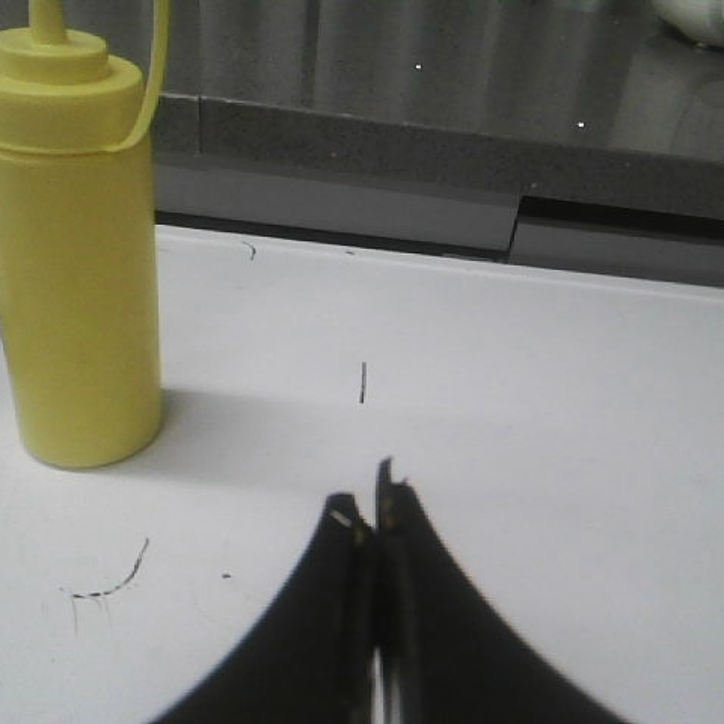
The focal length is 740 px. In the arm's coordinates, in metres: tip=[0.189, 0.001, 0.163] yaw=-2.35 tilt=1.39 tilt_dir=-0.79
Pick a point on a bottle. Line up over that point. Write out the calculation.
Bottle: pixel (56, 112)
Where the gripper would land: below the picture
Error right in the picture ~ -0.102 m
Error up in the picture ~ 0.158 m
Picture right, in the arm's axes = (cos(yaw), sin(yaw)) = (cos(-2.35), sin(-2.35)) = (-0.703, -0.711)
Picture up, in the arm's axes = (-sin(yaw), cos(yaw)) = (0.711, -0.703)
Move = error right * picture right + error up * picture up = -0.102 * (-0.703, -0.711) + 0.158 * (0.711, -0.703) = (0.184, -0.039) m
Target = tip + move = (0.189, 0.001) + (0.184, -0.039) = (0.373, -0.038) m
Distance to move = sqrt(0.184**2 + (-0.039)**2) = 0.188 m
Already lined up (within 0.02 m)? 0.188 >= 0.02, so no
